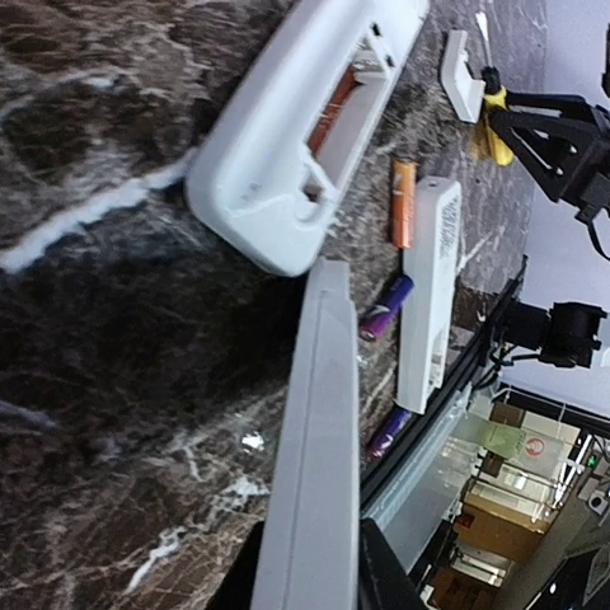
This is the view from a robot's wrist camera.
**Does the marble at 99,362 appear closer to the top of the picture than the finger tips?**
Yes.

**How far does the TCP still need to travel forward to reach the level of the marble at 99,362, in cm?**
That'd be 1.9 cm.

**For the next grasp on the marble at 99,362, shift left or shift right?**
Left, no doubt.

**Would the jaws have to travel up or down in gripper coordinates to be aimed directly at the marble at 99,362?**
Move the gripper up.

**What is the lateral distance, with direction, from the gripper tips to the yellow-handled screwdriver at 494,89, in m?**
About 0.140 m to the right, I think.

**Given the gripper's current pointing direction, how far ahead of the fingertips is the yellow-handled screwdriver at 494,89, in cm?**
About 26.1 cm along the axis.

